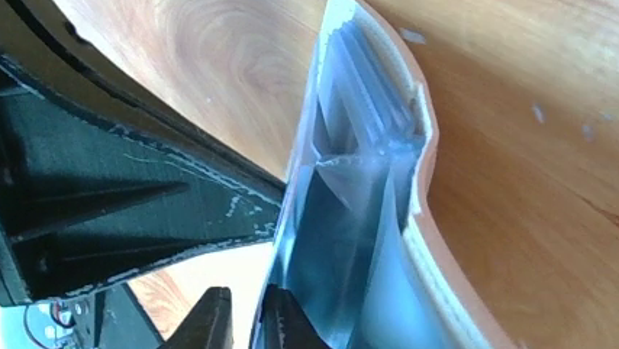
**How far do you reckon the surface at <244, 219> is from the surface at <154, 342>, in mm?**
188 mm

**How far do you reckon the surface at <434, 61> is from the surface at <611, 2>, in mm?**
41 mm

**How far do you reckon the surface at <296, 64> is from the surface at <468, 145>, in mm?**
67 mm

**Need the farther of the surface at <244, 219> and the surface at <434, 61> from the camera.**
the surface at <244, 219>

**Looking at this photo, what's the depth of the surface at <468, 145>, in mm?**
149 mm

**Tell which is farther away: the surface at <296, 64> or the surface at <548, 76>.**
the surface at <296, 64>

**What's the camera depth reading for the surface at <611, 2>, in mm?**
120 mm

